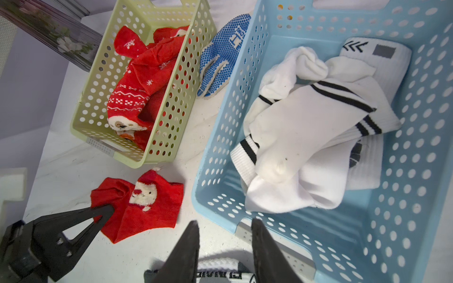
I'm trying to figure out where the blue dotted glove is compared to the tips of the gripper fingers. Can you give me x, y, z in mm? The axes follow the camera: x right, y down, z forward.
-8, -201, 212
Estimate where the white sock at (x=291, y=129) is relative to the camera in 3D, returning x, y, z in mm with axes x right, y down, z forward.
78, -10, 182
